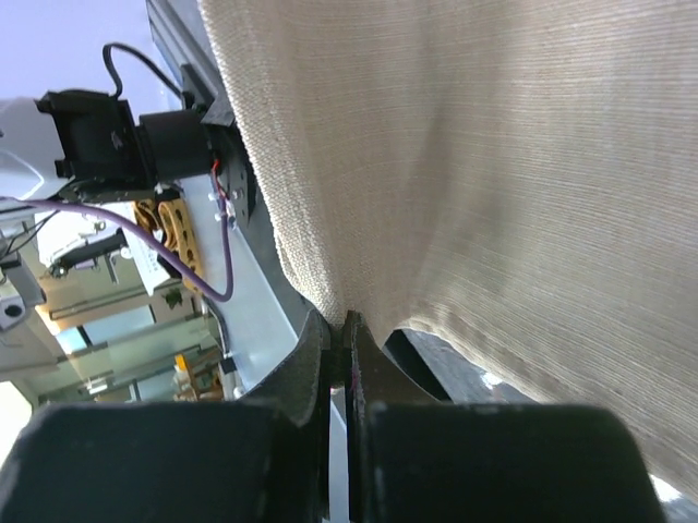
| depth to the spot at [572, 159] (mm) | 111 |
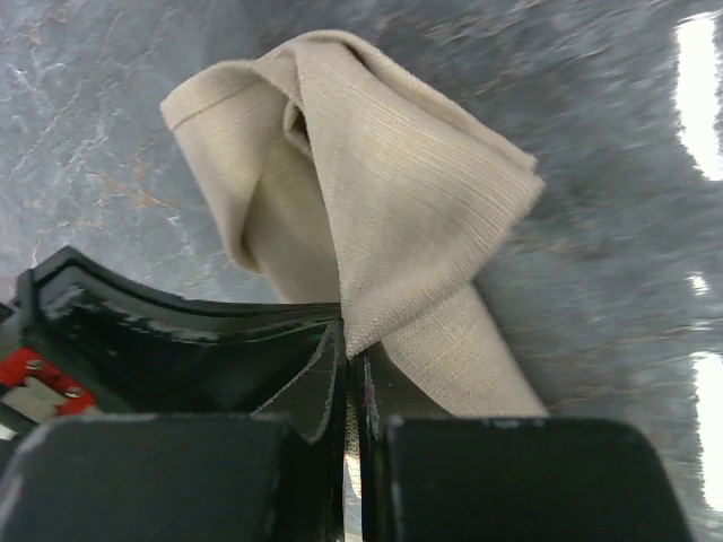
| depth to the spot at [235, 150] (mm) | 165 |
